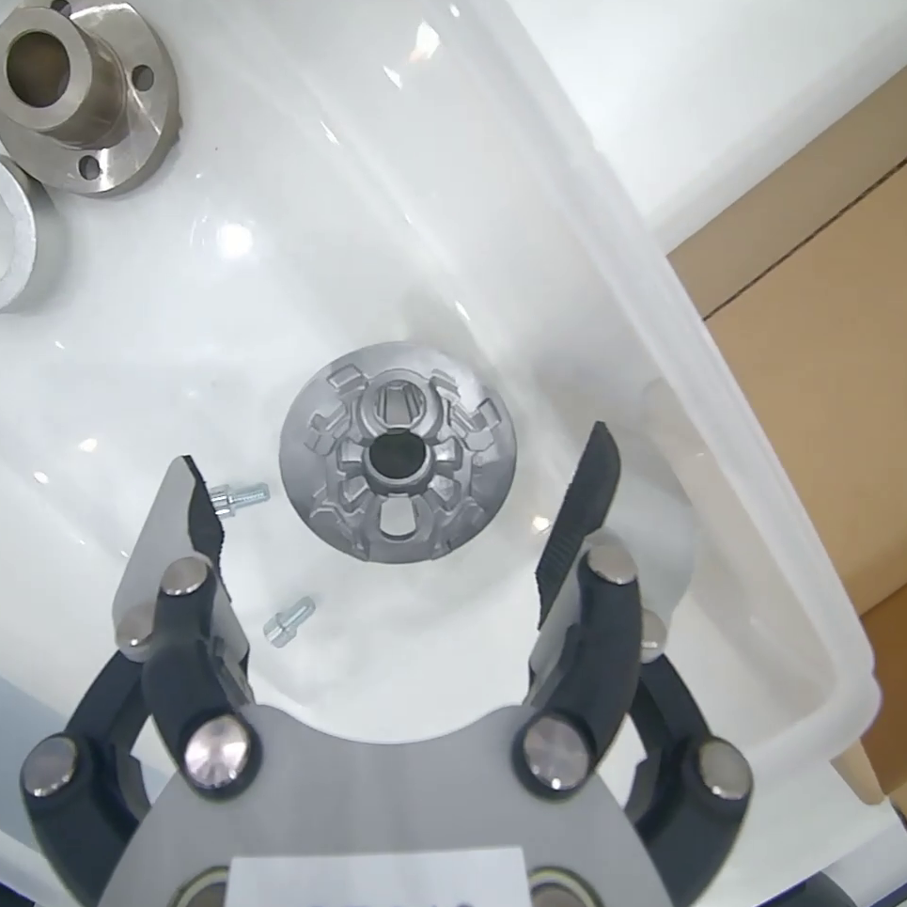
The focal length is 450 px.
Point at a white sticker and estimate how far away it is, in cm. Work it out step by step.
Pixel: (445, 883)
Edge pixels: (227, 883), (527, 883)
Span in the image = 527 - 227 = 300 px
Actual span ≈ 3.2 cm
Depth = focal length · actual span / span in the image = 450 · 3.2 / 300 = 4.8 cm
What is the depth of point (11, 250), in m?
0.146
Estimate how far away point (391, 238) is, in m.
0.151
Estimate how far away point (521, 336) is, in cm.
16.0
